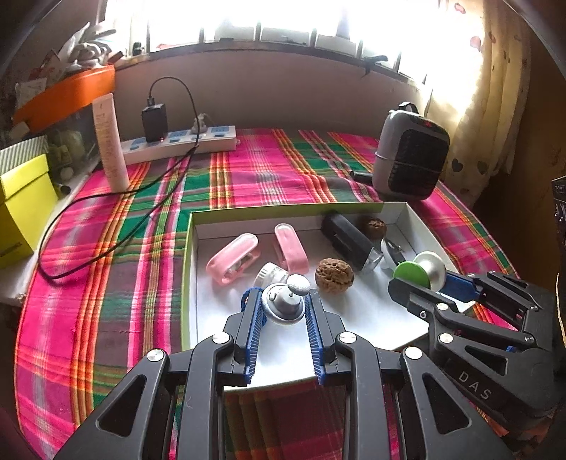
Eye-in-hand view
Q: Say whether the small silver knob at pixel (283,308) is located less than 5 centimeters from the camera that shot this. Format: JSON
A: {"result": false}
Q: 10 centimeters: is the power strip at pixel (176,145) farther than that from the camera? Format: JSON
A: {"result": true}
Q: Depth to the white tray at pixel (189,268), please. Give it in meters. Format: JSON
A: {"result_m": 0.153}
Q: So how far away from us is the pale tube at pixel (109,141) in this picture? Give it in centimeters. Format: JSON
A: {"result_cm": 19.8}
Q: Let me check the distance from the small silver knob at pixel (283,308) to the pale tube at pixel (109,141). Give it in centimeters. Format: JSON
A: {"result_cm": 29.8}
